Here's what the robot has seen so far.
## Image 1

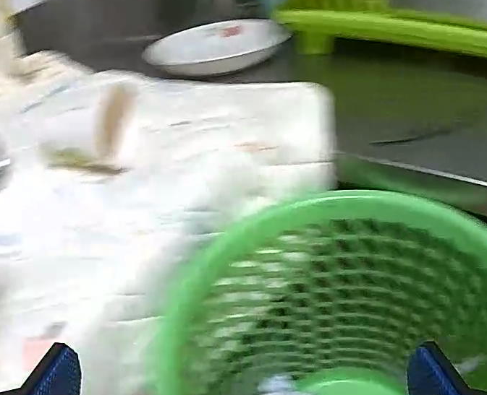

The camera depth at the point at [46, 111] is 0.521 metres.
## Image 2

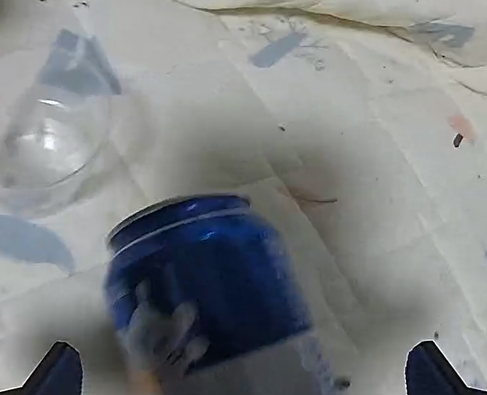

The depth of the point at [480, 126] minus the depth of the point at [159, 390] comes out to 0.172 metres.
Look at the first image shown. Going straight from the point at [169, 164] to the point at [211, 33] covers 0.351 metres.
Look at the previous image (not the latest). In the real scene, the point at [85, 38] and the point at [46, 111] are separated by 0.340 metres, point to point.
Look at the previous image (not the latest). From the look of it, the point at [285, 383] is 0.434 metres from the camera.
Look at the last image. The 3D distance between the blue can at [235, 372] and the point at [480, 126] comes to 0.266 metres.
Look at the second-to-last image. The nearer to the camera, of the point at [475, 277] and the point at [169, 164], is the point at [475, 277].
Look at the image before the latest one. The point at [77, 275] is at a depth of 0.278 metres.
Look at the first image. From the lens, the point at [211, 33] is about 0.634 metres away.
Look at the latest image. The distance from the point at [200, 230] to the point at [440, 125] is 0.212 metres.
